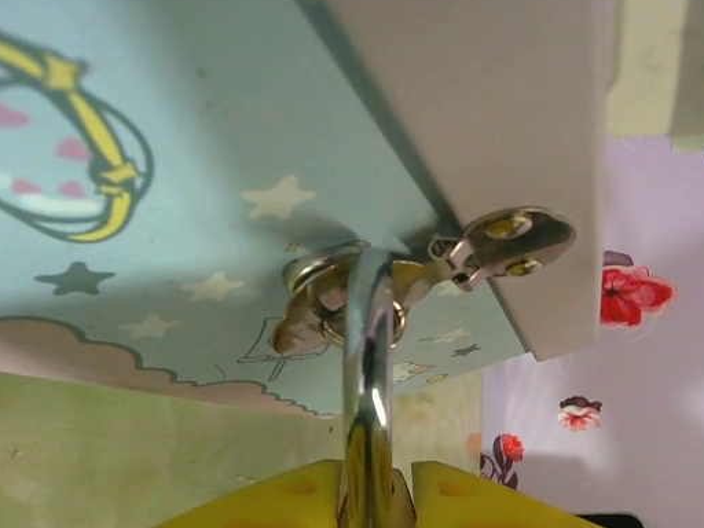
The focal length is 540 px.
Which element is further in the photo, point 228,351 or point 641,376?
point 641,376

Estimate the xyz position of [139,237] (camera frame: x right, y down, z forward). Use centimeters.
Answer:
(-2.5, -0.3, 6.4)

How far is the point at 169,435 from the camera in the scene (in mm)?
148

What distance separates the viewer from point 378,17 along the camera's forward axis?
4.3 centimetres

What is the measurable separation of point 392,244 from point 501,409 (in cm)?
58.7

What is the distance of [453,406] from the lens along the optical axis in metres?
0.44

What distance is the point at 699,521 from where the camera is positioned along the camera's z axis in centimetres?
50.7

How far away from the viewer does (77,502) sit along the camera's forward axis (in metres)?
0.12

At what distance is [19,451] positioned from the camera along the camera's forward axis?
0.361ft

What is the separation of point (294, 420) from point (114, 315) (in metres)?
0.14

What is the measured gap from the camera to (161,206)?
60 mm

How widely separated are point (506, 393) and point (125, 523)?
1.773ft

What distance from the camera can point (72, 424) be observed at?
121 mm

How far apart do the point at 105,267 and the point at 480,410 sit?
523 millimetres

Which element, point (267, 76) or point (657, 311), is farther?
point (657, 311)

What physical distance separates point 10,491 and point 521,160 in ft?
0.38

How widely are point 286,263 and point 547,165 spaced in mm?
36

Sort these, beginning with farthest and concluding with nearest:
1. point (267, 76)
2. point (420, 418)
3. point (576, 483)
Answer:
point (576, 483), point (420, 418), point (267, 76)

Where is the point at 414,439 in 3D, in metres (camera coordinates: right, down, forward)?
(0.041, 0.113, 0.344)

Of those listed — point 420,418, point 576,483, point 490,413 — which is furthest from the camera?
point 490,413

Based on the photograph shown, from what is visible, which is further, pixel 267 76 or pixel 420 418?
pixel 420 418

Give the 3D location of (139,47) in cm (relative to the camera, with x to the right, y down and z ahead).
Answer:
(-1.7, -1.7, 4.4)

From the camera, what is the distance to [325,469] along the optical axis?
84 mm
